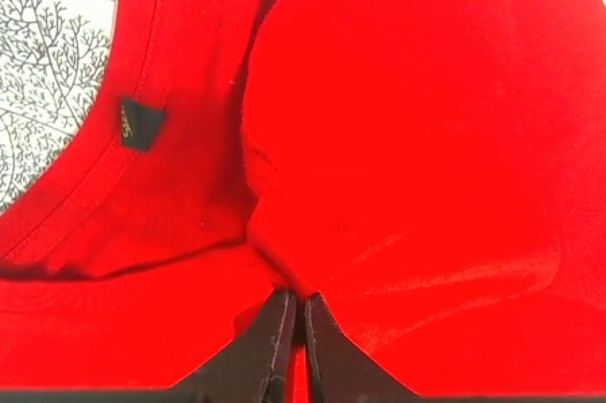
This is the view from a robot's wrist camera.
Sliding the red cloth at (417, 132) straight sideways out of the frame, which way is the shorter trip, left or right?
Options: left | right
right

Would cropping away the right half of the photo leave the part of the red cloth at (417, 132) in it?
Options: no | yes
no

